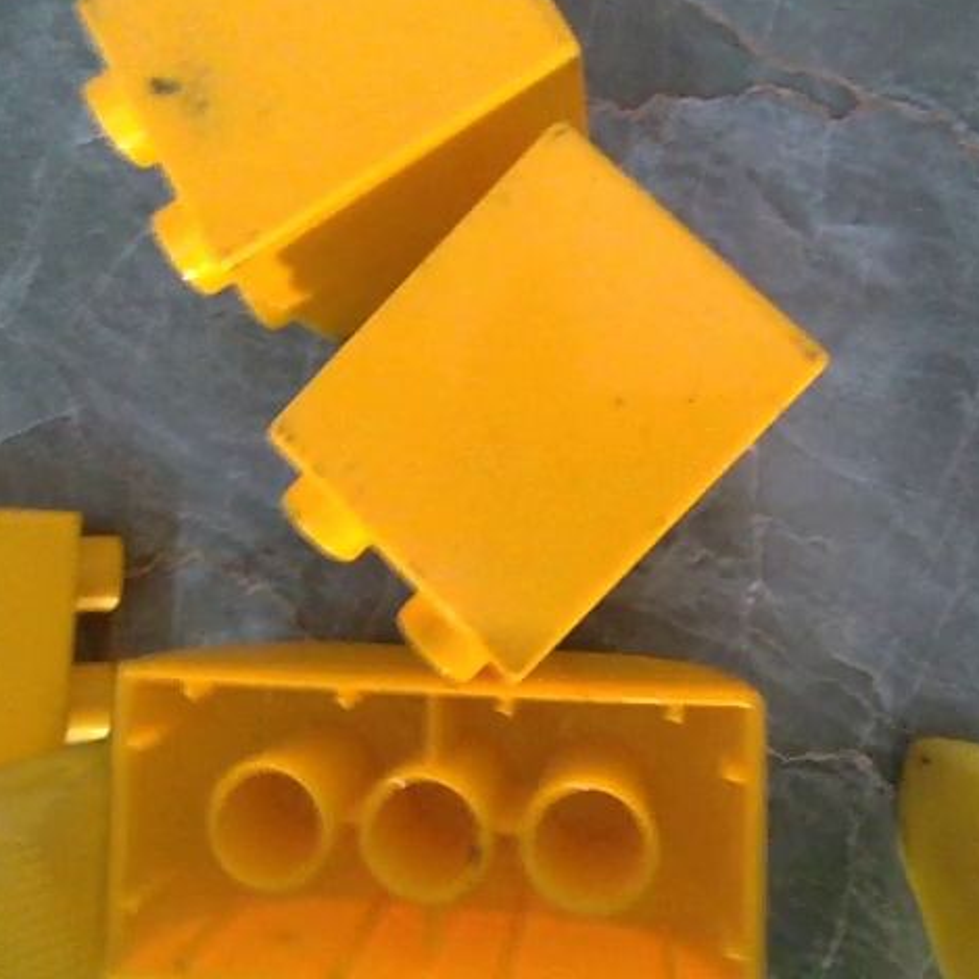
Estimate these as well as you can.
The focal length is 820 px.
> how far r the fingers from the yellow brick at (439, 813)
The fingertips are 0.5 in from the yellow brick at (439, 813).
